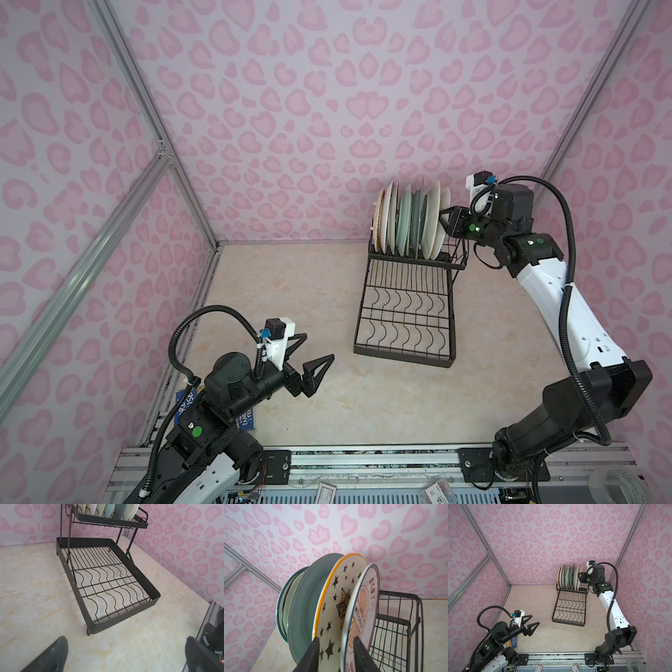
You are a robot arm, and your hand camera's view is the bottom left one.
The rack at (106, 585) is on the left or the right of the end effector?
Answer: left
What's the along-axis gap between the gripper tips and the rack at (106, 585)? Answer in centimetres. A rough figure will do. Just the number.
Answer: 38
